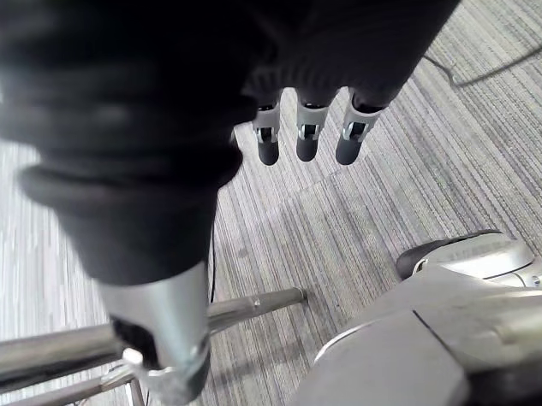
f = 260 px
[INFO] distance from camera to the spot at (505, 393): 0.10 meters
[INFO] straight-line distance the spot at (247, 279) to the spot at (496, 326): 0.62 meters
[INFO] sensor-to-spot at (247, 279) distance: 0.70 meters
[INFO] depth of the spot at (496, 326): 0.13 meters
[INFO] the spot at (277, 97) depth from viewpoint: 0.13 meters
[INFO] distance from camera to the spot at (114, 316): 0.07 meters
